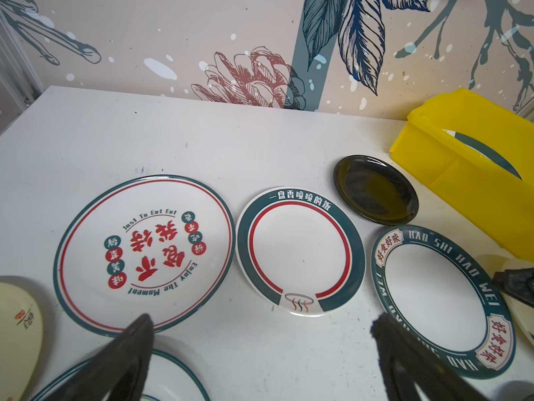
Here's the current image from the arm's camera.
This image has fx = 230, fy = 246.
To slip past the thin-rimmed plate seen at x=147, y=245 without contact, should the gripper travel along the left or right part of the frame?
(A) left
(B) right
(B)
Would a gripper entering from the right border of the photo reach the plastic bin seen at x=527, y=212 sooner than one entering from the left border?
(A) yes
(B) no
(A)
